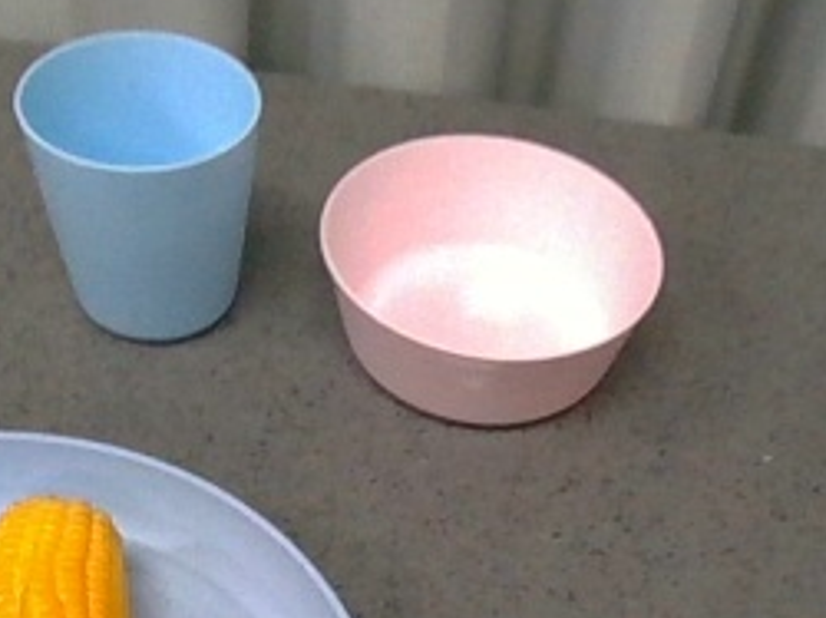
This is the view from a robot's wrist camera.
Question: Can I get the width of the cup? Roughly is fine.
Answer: 6 cm

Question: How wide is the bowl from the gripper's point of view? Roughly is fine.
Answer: 12 cm

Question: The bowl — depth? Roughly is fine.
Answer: 51 cm

